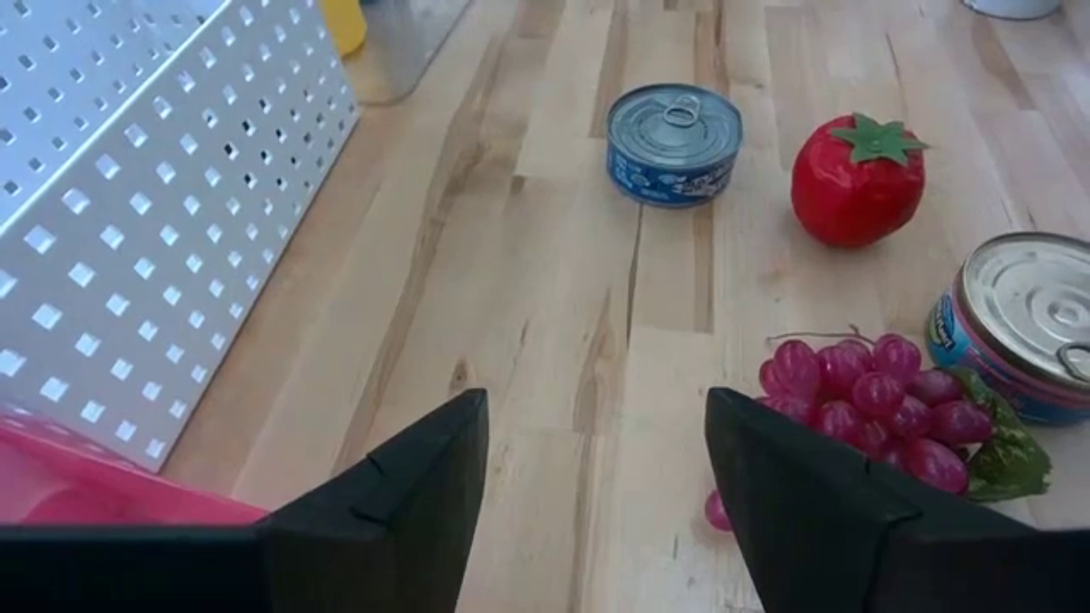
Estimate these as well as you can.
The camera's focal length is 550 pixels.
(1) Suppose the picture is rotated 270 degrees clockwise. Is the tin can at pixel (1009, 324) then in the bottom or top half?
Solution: top
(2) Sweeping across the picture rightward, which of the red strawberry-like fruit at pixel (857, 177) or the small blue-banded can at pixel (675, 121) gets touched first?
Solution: the small blue-banded can
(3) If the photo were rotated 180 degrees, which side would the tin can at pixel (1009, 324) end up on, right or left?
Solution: left
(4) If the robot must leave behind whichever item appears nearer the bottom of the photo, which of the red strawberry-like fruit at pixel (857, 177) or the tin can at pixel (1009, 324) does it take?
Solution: the red strawberry-like fruit
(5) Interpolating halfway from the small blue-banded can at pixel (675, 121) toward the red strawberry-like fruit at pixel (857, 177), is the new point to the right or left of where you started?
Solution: right
